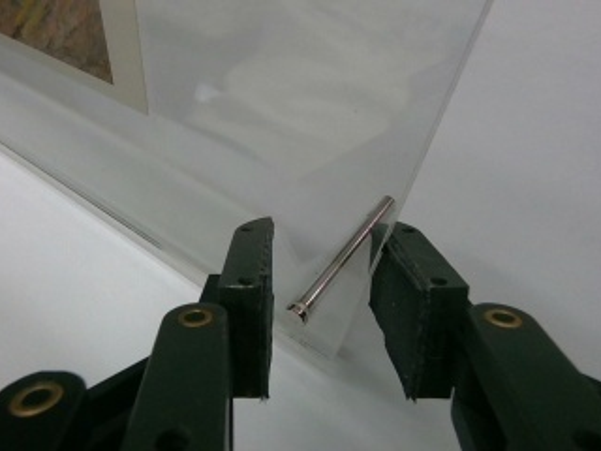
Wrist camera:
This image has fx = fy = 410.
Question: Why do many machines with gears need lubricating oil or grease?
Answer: Lubrication reduces friction and wear between the moving gear teeth.

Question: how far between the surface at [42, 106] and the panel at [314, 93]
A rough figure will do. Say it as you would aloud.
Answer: one hundred thirty-five millimetres

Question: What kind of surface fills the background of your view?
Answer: A plain white surface

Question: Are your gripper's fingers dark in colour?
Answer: Yes, the gripper's fingers are dark, close to black.

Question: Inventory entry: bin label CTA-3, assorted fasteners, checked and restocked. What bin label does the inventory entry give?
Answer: CTA-3

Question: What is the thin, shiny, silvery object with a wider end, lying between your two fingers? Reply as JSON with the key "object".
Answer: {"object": "metal pin"}

